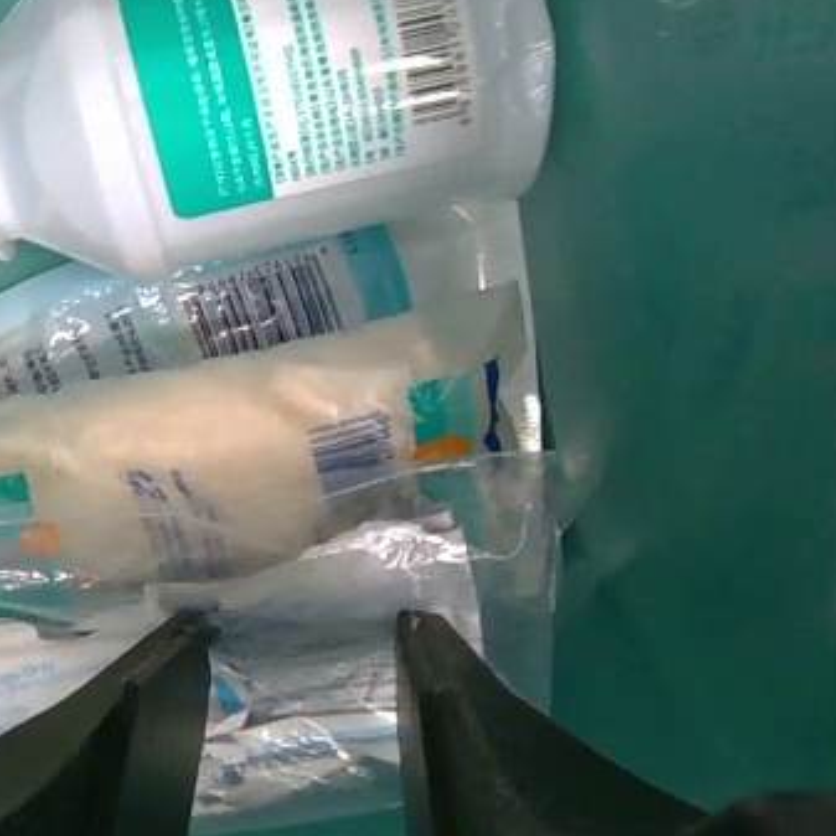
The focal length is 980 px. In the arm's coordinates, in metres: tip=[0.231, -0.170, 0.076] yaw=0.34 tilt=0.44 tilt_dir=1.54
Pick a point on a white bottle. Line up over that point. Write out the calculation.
White bottle: at (274, 88)
Going straight down, the gripper lands at: (298, 627)
Error right in the image ≈ 0.000 m
Error up in the image ≈ 0.076 m
Image right, in the arm's axes = (cos(yaw), sin(yaw)) = (cos(0.34), sin(0.34)) = (0.943, 0.333)
Image up, in the arm's axes = (-sin(yaw), cos(yaw)) = (-0.333, 0.943)
Move = error right × image right + error up × image up = 0.000 × (0.943, 0.333) + 0.076 × (-0.333, 0.943) = (-0.025, 0.072) m
Goal = tip + move = (0.231, -0.170) + (-0.025, 0.072) = (0.206, -0.098) m
Length of the move = √((-0.025)² + 0.072²) = 0.076 m
Lined up to begin with (within 0.02 m)? 0.076 ≥ 0.02, so no
